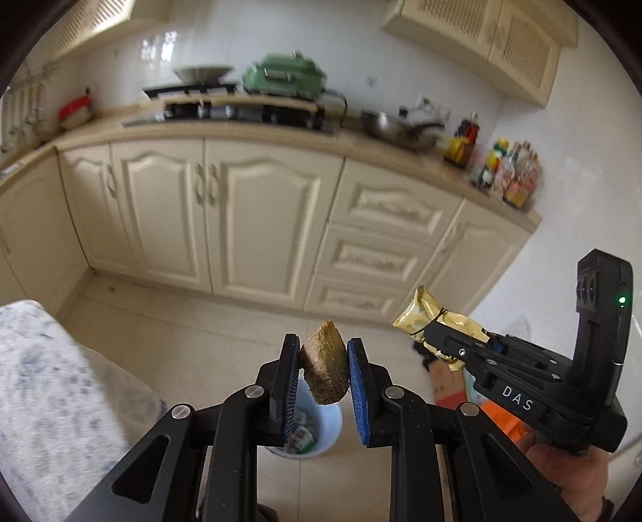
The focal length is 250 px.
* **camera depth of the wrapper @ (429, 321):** 18 cm
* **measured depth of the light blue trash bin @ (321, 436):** 71 cm
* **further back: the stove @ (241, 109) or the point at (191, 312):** the point at (191, 312)
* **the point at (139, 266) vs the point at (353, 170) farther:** the point at (139, 266)
